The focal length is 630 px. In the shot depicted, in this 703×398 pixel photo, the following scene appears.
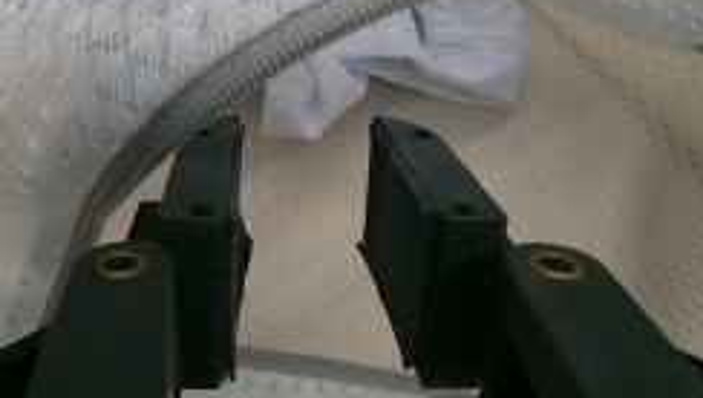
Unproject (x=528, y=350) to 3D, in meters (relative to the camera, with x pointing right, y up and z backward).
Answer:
(0.018, -0.015, -0.067)

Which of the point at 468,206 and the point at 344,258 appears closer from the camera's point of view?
the point at 468,206

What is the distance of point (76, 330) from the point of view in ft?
0.20

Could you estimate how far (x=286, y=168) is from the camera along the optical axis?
21.3 centimetres

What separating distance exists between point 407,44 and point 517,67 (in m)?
0.05

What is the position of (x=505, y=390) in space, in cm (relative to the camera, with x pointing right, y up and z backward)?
(1.7, -2.2, -7.5)

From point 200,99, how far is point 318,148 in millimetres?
133

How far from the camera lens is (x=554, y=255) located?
0.08 metres

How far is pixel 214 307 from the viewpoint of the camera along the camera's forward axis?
0.08 m

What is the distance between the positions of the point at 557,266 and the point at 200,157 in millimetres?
52

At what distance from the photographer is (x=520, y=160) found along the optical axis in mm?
238

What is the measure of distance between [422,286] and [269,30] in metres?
0.04

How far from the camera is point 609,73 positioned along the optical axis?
0.27m

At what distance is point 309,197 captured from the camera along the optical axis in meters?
0.21

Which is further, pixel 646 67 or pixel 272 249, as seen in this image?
pixel 646 67

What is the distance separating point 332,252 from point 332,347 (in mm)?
31

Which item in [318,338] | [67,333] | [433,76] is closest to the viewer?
[67,333]

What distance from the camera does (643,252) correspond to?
0.24m

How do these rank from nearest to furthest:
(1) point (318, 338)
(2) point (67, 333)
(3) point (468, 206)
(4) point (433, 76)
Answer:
(2) point (67, 333) → (3) point (468, 206) → (1) point (318, 338) → (4) point (433, 76)

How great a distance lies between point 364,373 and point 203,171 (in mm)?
105

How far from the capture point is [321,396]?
173 millimetres

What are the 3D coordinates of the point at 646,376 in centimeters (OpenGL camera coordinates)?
(2.5, -1.5, -5.9)
